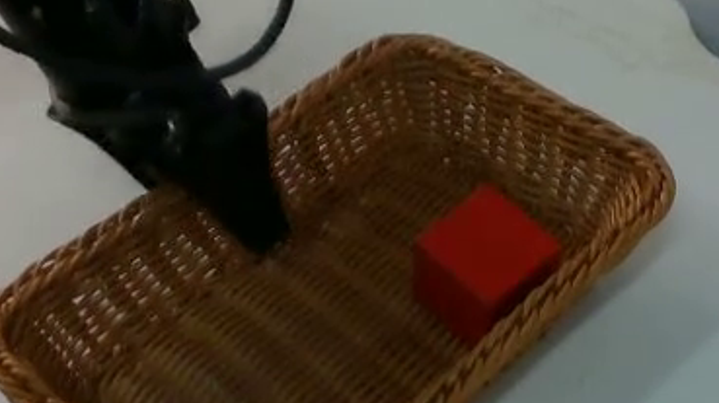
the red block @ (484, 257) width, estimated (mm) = 64
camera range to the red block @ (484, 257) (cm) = 54.1
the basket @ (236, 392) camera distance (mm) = 565
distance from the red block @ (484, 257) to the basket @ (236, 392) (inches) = 5.3
